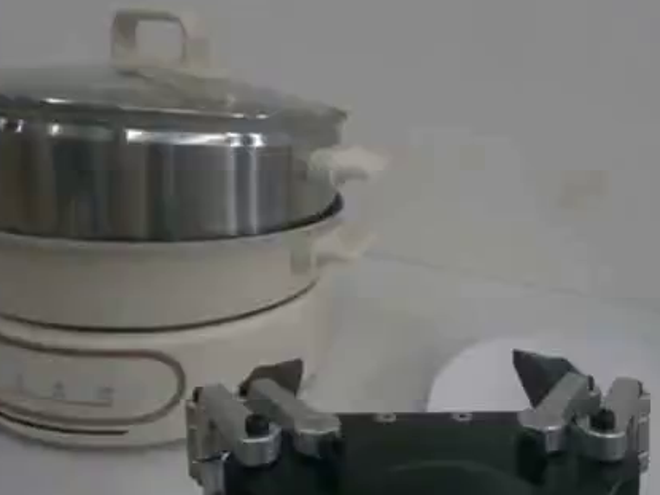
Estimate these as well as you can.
<question>What distance separates point (66, 54) from the camera? Measure in centimeters. A rough figure will do. Digits only.</question>
<answer>87</answer>
<question>What distance separates point (630, 245) from the camera? Measure in centimeters. A rough figure will do. Digits only.</question>
<answer>64</answer>
<question>What distance separates point (166, 105) from the camera? Measure in centimeters. A rough figure will do. Digits only.</question>
<answer>30</answer>
<question>What distance separates point (78, 296) from the camera? Measure in centimeters. A rough figure will do. Digits only.</question>
<answer>32</answer>
